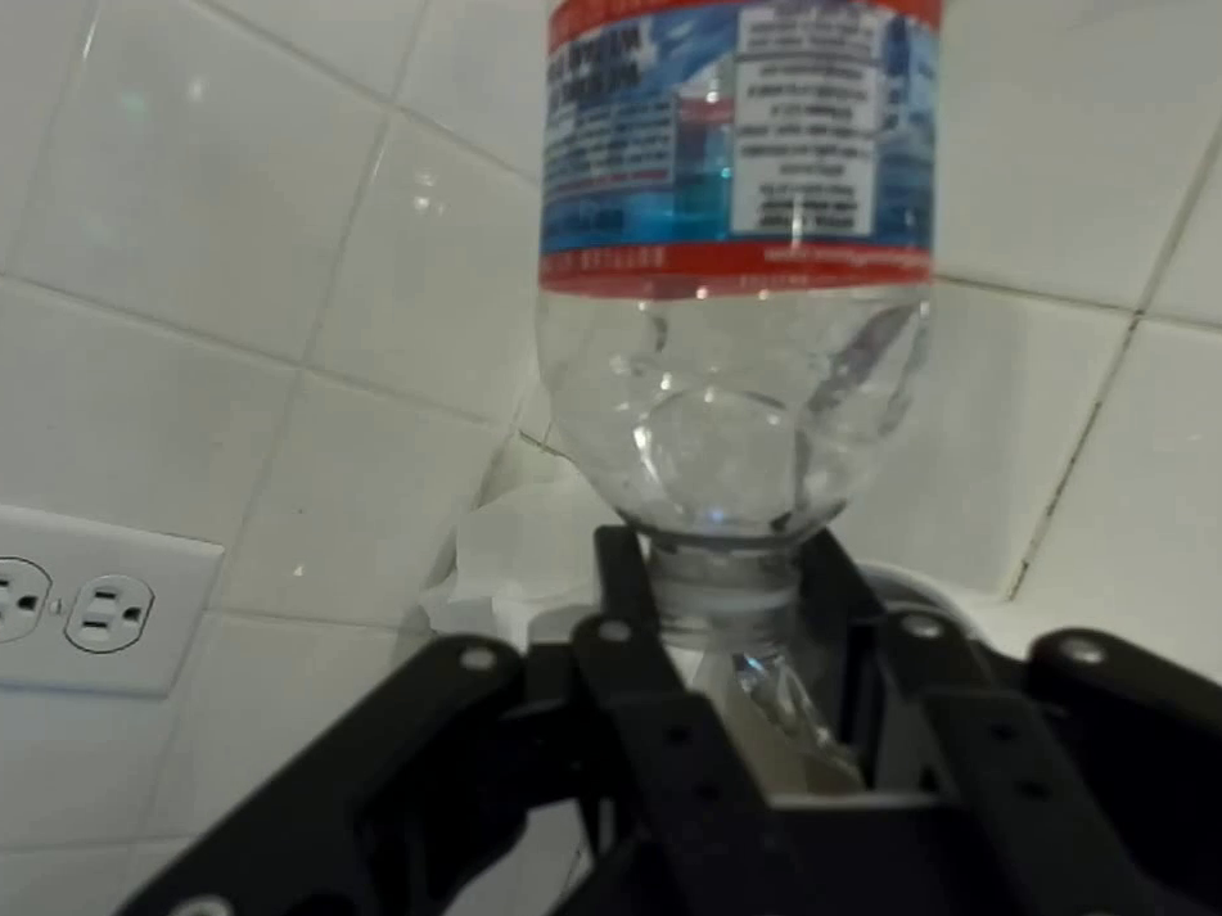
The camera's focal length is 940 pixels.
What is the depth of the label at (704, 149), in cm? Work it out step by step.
Real size ~ 5.7 cm
Edge pixels: (545, 149), (933, 149)
Size in the image = 933 - 545 = 388 px
Distance = focal length * real size / size in the image = 940 * 5.7 / 388 = 13.8 cm
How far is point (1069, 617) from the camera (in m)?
0.261
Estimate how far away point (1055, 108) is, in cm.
29.5
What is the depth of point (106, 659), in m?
0.365
